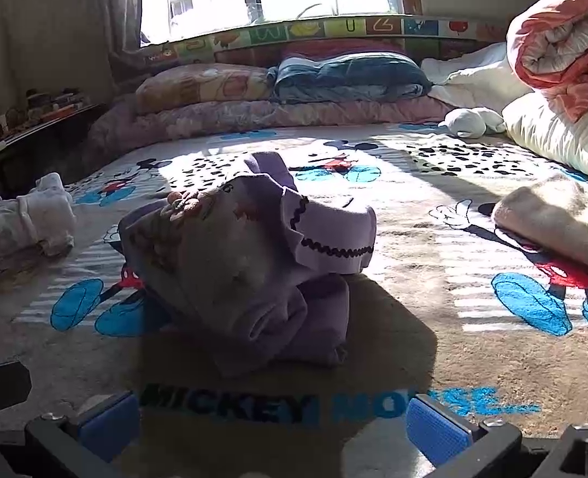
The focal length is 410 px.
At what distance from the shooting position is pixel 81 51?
1.799m

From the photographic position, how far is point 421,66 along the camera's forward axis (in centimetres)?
153.7

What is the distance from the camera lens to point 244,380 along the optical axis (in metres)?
0.362

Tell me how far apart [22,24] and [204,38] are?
116.1cm

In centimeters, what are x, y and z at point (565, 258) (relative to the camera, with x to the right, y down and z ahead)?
(38.8, 1.3, 49.1)

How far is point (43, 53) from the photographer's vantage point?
71.19 inches

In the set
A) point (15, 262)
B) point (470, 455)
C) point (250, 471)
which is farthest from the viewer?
point (15, 262)

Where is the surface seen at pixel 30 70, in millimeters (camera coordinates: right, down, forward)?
(-1479, -1038, 1856)

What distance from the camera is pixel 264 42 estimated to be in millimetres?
1711

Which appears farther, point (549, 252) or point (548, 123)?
point (548, 123)

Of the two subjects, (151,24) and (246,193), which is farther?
(151,24)

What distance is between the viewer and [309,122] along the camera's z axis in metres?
1.380

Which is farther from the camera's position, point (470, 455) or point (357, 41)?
point (357, 41)

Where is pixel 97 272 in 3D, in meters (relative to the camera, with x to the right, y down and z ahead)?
(-0.310, 0.046, 0.591)

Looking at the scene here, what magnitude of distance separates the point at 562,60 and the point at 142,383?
107.2 cm

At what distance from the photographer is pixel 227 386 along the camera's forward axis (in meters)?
0.356

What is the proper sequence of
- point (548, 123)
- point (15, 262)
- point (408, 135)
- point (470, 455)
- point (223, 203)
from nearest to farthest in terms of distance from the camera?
point (470, 455) → point (223, 203) → point (15, 262) → point (548, 123) → point (408, 135)

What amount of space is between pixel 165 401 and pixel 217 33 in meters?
1.768

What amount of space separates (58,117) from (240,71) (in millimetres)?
874

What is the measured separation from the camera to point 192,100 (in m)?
1.515

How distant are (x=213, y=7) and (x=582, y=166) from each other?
68.35 inches

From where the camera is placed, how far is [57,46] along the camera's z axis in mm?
1787

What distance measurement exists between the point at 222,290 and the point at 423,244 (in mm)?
321
